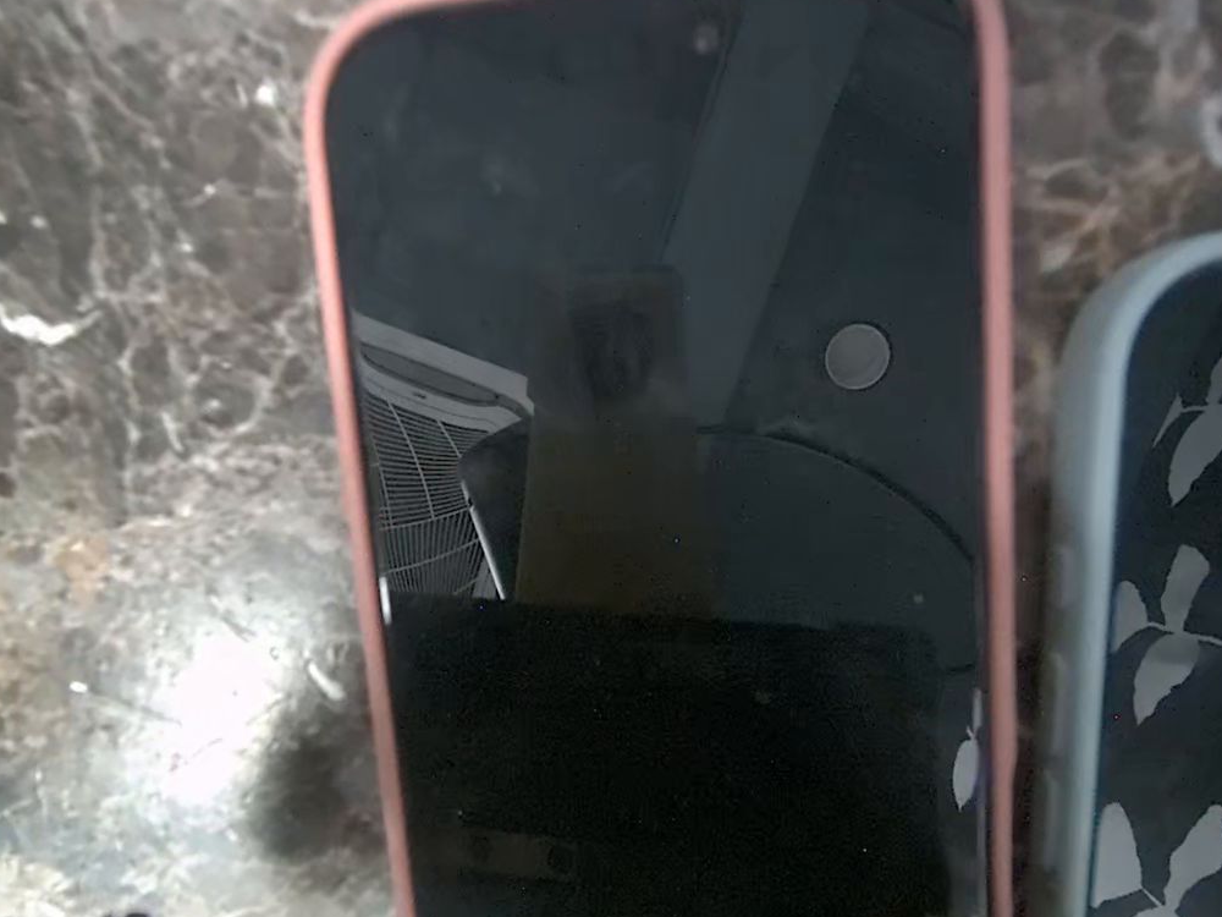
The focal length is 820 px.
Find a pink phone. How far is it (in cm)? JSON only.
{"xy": [661, 155], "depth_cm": 9.0}
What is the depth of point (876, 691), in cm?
9.6
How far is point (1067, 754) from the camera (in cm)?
9.5
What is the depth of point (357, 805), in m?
0.113
